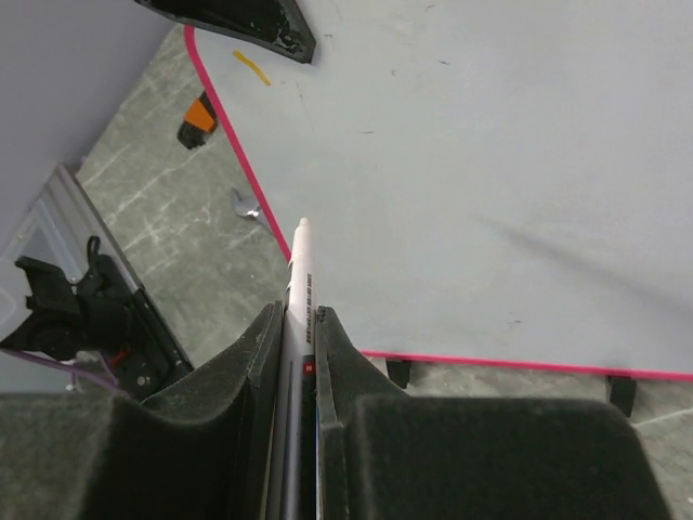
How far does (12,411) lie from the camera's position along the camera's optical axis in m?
0.03

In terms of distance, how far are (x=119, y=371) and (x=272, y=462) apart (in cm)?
50.6

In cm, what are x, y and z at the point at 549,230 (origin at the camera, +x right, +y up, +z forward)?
(11.1, 1.6, 26.4)

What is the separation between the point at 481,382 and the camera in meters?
0.37

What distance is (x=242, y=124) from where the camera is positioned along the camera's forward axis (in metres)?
0.28

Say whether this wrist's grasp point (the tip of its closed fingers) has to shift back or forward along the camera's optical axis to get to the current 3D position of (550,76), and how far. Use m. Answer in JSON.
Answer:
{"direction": "forward", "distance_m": 0.064}

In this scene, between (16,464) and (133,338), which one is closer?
(16,464)

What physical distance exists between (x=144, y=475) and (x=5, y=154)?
75.0 cm

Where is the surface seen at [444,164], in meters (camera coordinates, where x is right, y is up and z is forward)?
(0.052, 0.052, 0.257)

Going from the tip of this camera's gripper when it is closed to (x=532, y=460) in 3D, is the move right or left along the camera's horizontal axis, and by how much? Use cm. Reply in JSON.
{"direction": "right", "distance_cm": 2.7}

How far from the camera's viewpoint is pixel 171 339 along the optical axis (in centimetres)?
51.7

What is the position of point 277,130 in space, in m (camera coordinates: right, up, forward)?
(-0.041, 0.077, 0.276)

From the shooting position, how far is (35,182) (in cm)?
67.0

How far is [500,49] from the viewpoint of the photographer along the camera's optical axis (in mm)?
211

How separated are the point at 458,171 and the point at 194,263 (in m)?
0.36

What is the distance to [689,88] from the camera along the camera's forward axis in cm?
20.1

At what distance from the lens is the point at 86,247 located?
613 mm

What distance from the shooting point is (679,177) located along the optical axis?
0.23 metres

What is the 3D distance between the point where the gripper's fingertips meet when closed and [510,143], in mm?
152

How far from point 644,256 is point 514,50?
0.13m

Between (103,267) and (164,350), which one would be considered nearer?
(164,350)

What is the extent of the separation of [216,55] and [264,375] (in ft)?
0.71

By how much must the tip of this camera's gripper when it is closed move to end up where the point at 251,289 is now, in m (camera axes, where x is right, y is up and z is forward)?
(-0.084, -0.013, 0.333)

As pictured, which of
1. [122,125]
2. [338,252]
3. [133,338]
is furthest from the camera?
[122,125]

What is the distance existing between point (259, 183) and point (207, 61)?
0.271ft

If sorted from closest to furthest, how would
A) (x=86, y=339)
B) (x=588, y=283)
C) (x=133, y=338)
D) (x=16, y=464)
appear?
(x=16, y=464) → (x=588, y=283) → (x=86, y=339) → (x=133, y=338)

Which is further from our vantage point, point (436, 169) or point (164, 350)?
point (164, 350)
